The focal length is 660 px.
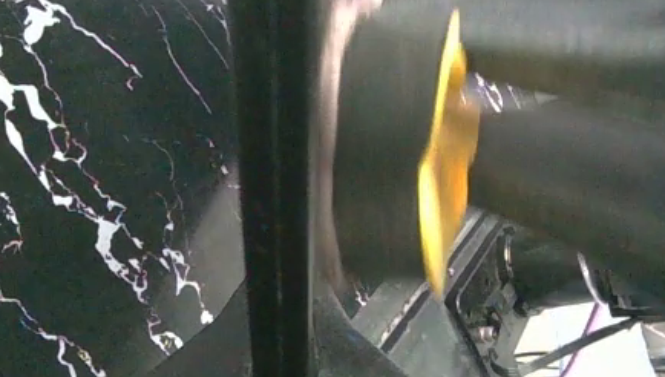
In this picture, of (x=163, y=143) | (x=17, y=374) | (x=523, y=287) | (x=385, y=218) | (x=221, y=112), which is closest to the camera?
(x=385, y=218)

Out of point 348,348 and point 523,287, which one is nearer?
point 348,348

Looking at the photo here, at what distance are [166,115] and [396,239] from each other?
22.3 cm

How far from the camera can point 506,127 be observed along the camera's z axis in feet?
0.351

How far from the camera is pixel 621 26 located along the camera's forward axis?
0.083 m

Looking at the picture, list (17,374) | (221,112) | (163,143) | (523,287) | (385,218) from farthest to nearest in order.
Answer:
(523,287) → (221,112) → (163,143) → (17,374) → (385,218)

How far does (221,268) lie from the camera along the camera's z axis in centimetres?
28.8

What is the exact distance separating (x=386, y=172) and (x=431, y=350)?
13.81 inches

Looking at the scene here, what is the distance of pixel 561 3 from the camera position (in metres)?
0.096

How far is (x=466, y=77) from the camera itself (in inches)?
3.87

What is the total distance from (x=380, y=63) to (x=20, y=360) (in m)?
0.184

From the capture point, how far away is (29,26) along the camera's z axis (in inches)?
9.54

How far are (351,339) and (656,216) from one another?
0.146 feet

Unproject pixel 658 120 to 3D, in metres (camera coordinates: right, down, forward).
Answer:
(0.037, -0.008, 0.078)

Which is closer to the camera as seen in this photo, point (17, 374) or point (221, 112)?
point (17, 374)

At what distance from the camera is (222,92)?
0.317m

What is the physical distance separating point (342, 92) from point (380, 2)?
22 mm

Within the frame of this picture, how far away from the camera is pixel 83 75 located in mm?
256

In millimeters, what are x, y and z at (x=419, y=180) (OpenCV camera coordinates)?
(10, -1, 77)

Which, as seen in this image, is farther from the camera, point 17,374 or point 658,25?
point 17,374

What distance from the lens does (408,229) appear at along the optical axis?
0.079 m

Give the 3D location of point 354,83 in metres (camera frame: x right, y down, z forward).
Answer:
(0.002, -0.012, 0.075)
